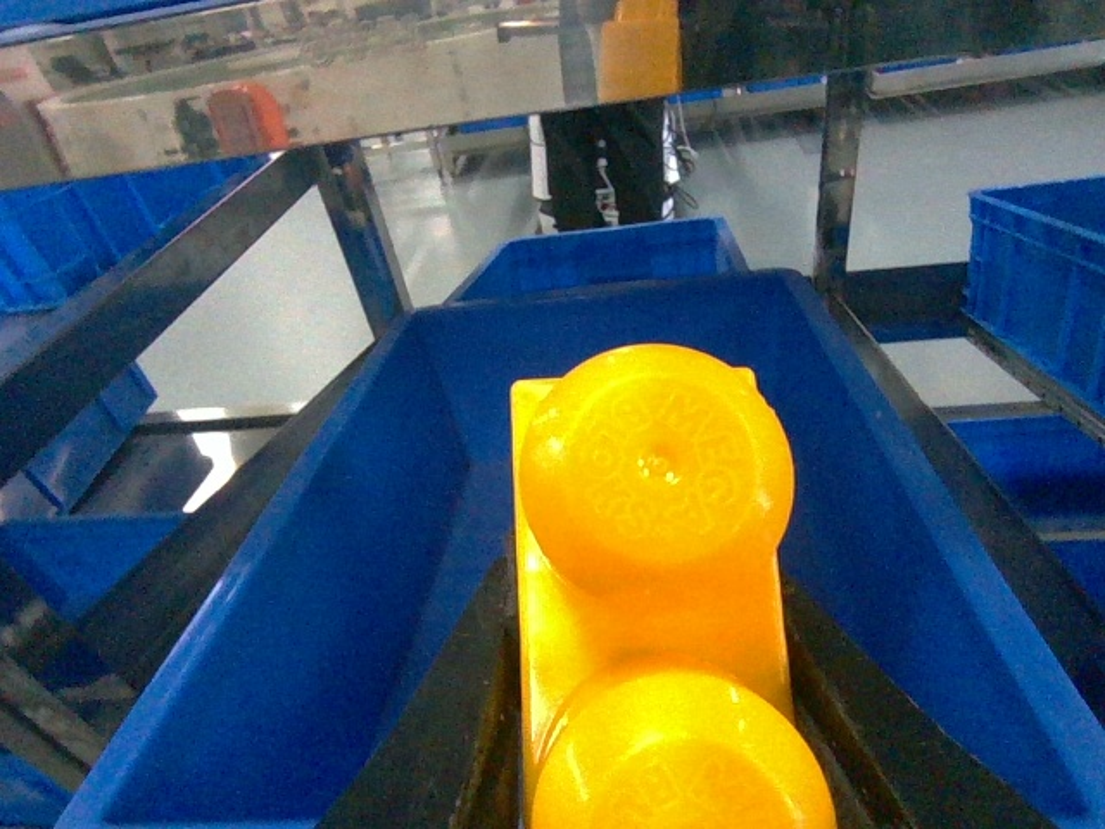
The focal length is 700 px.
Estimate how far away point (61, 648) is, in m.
0.464
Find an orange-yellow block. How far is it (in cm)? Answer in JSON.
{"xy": [653, 467], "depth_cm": 6.6}
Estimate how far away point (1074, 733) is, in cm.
22.1
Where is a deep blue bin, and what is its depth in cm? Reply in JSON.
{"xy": [1038, 246], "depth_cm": 76.6}
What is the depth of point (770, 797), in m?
0.061
